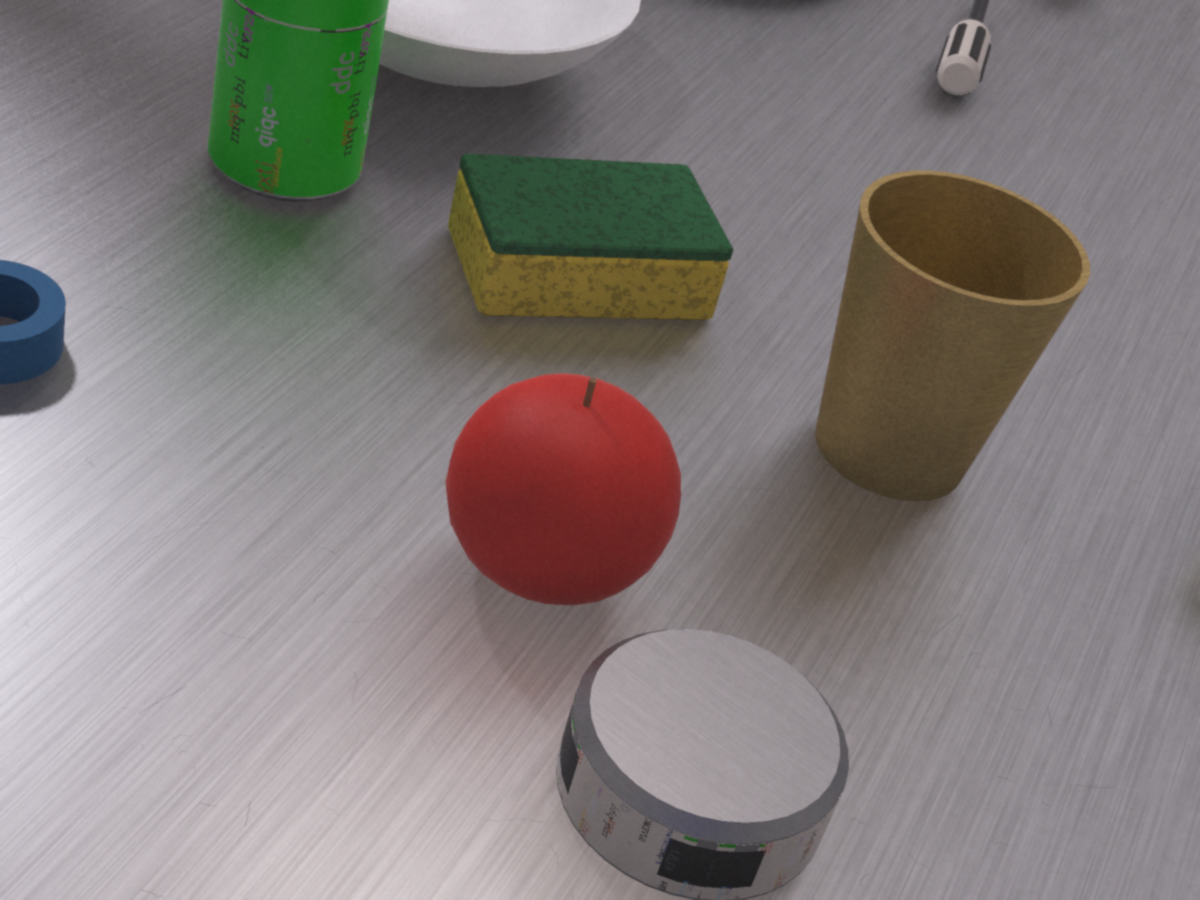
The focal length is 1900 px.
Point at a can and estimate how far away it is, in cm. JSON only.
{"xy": [700, 764], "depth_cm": 55.4}
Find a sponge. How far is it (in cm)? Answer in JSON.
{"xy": [587, 238], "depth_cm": 76.0}
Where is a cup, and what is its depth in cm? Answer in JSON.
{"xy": [934, 336], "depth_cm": 67.5}
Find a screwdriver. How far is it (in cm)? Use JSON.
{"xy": [965, 53], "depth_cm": 100.9}
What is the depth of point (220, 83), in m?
0.78
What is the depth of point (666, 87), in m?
0.96
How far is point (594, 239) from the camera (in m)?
0.76
